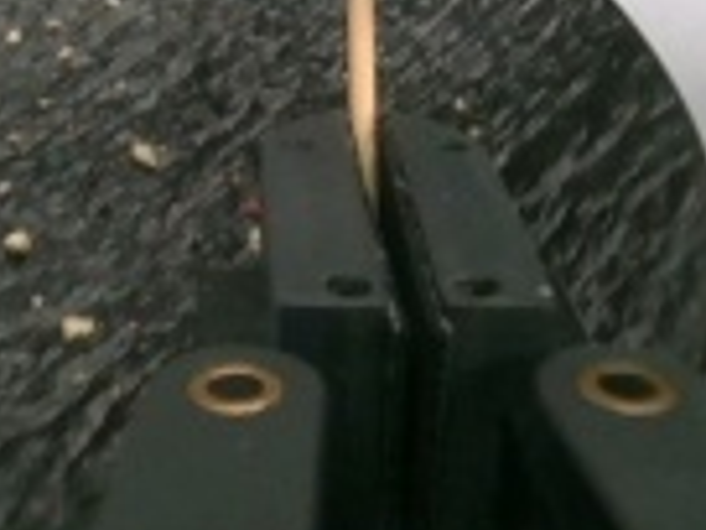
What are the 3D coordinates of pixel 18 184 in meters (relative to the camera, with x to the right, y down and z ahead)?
(-0.057, -0.014, 0.185)

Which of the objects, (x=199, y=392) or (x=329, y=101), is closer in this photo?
(x=199, y=392)

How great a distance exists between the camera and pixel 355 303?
0.261 feet

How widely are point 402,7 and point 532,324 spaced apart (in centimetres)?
17.2

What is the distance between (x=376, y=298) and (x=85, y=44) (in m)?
0.148

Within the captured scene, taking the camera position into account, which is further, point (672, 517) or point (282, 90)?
point (282, 90)

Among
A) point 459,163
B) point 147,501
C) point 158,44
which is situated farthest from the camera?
point 158,44

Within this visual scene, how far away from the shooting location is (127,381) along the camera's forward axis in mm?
166

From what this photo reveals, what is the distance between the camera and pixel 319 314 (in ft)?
0.260

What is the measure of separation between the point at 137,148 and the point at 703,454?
0.479ft

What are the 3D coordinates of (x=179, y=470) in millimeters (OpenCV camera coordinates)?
(-10, 12, 65)

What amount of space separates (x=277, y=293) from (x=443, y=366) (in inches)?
0.49

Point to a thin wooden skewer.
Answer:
(355,54)

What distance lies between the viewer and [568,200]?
212mm

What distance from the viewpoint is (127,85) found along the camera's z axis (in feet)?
0.682

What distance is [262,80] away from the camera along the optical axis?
0.719ft

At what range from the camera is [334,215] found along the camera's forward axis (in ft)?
0.297

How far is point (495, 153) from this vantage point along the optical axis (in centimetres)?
21.9
